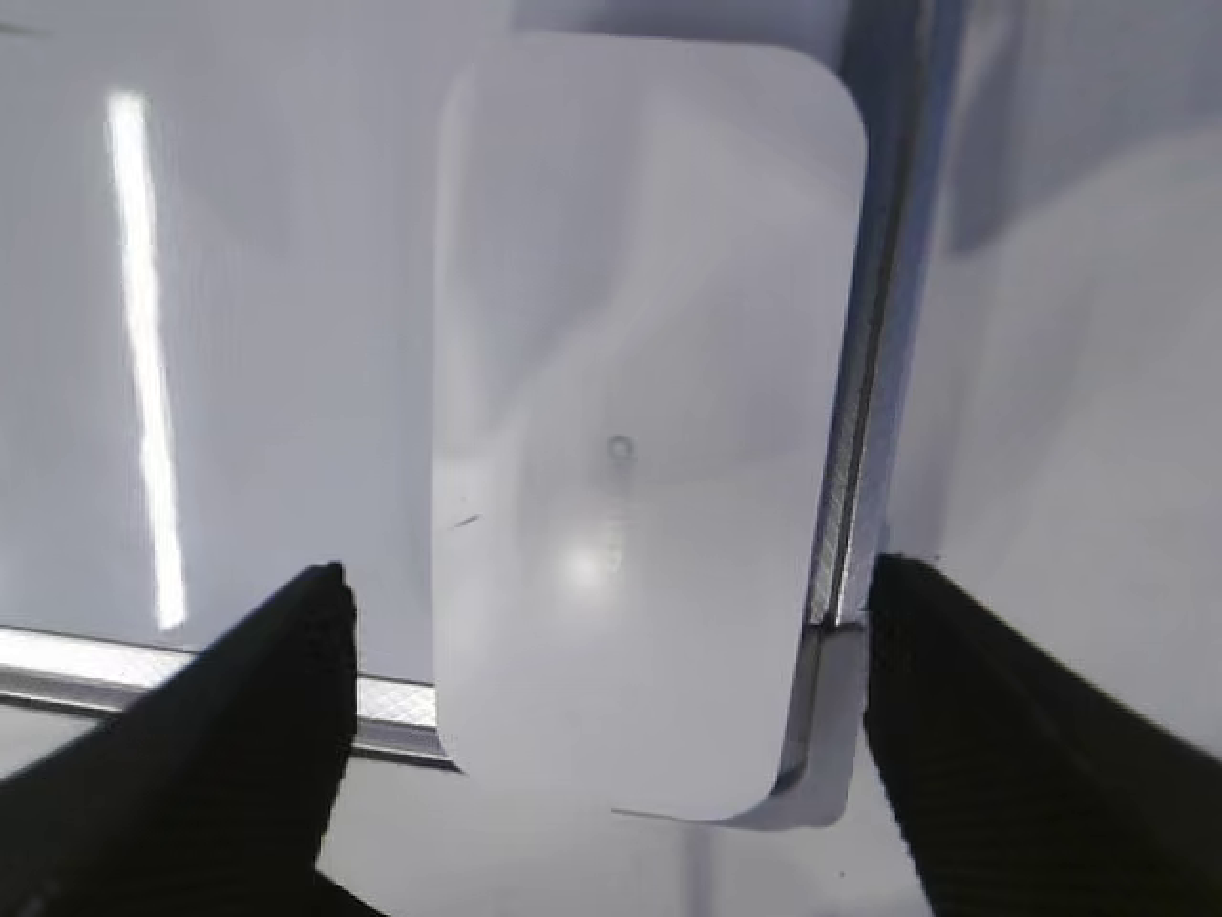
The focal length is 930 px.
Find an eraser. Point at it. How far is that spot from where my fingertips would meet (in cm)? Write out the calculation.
Where the fingertips would meet: at (606, 620), depth ≈ 12.1 cm
Eraser: at (640, 421), depth ≈ 14.1 cm
Forward = object depth - fingertip depth = 14.1 - 12.1 = 2.0 cm
Right of the fingertips ≈ 0.5 cm
Down from the fingertips ≈ -2.6 cm
Distance = sqrt(forward^2 + right^2 + down^2) = sqrt(2.0^2 + 0.5^2 + (-2.6)^2) = 3.3 cm
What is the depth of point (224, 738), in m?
0.083
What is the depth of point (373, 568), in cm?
19.5
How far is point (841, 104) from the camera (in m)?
0.130
